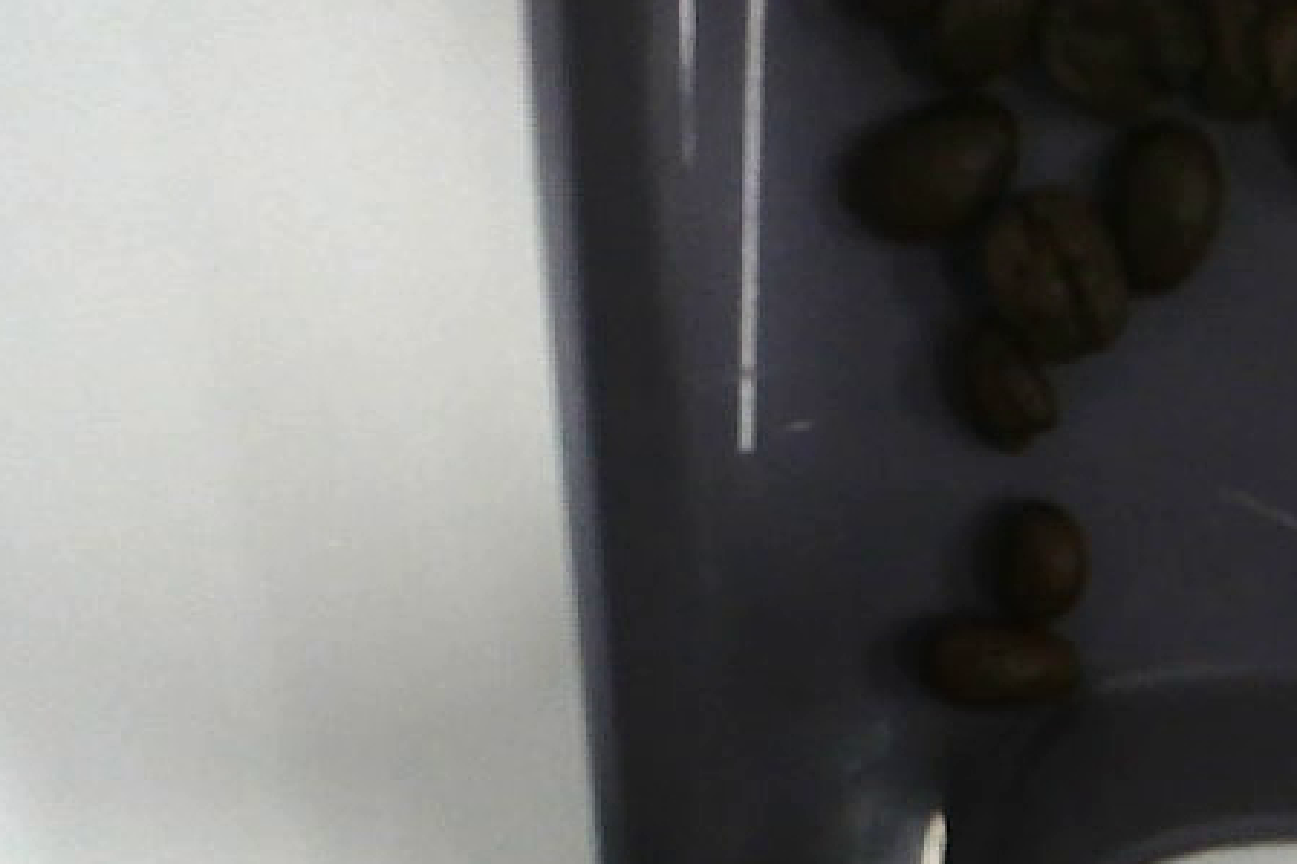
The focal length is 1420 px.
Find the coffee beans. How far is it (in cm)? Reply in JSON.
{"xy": [1162, 183], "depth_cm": 10.6}
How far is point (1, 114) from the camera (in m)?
0.103
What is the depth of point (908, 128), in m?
0.107
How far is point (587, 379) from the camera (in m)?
0.116
